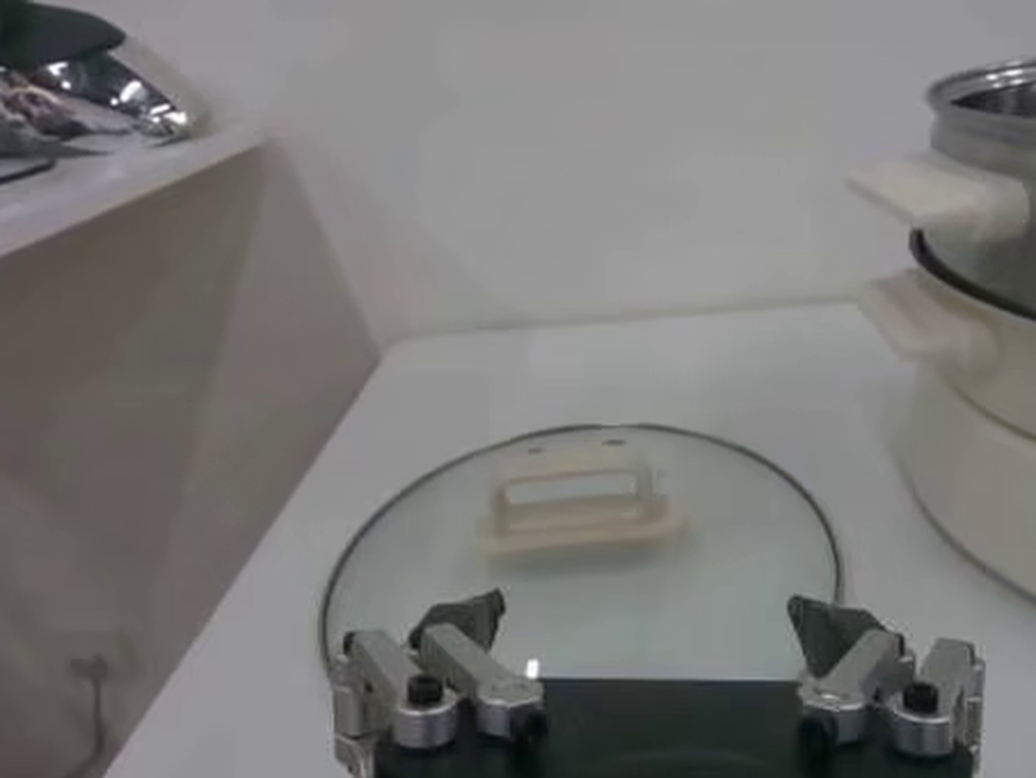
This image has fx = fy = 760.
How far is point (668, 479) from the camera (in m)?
0.481
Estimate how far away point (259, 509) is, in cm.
84.8
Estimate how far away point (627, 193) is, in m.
0.667
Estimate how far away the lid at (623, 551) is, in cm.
43.9
